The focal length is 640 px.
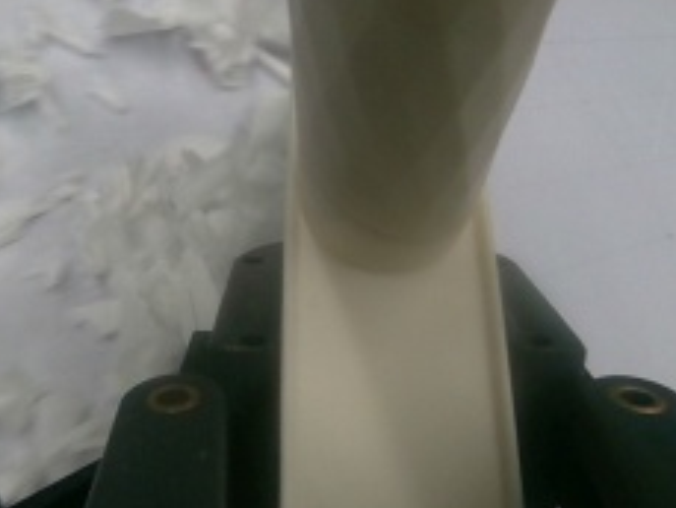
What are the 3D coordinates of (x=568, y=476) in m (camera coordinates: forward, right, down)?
(0.074, 0.027, 0.026)

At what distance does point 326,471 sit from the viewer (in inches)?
2.84

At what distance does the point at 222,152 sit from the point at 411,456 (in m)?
0.119

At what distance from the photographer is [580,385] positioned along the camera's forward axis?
7.5 cm

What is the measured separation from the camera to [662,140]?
25.4cm

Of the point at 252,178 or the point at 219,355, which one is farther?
the point at 252,178

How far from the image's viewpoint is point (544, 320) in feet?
0.294

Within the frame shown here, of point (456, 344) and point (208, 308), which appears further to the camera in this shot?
point (208, 308)

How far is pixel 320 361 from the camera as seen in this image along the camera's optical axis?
80 millimetres

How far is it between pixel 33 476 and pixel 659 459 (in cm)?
10.9

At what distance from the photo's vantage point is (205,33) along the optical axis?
194 mm

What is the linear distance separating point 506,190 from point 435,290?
0.131 m

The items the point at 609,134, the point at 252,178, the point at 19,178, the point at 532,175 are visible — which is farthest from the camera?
the point at 609,134

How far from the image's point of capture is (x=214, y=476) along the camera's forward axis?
5.9 cm

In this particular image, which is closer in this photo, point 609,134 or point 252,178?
point 252,178

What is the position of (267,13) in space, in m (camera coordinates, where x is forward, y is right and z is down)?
(0.209, -0.023, -0.077)

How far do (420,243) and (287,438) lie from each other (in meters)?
0.032

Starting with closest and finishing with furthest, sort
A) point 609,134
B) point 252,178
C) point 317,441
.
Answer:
point 317,441 < point 252,178 < point 609,134

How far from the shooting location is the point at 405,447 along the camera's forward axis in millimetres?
74

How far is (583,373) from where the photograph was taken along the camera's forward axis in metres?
0.081

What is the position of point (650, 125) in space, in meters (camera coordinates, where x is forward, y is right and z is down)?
(0.257, 0.122, -0.050)

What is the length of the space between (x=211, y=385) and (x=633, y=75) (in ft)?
0.834

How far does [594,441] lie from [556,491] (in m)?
0.013
